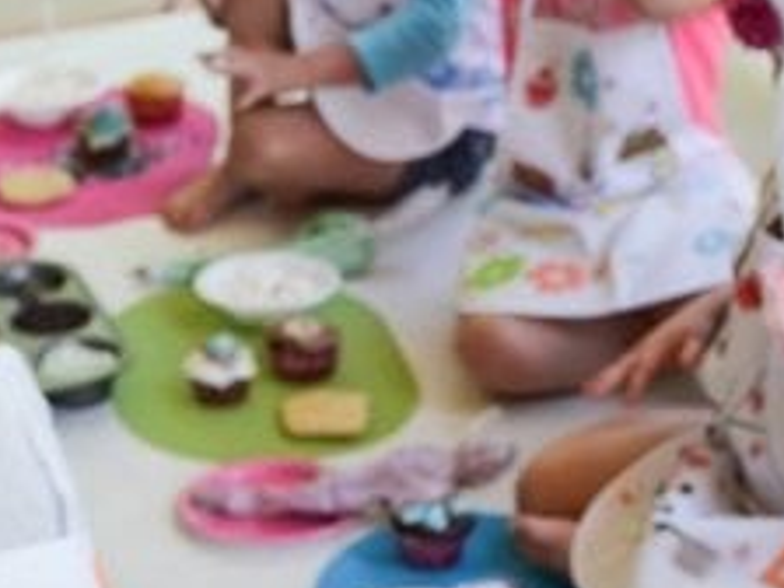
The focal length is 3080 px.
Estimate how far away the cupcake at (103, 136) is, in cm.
418.4
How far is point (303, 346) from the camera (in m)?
3.582
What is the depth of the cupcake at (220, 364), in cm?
354.1
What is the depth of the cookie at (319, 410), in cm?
346.7
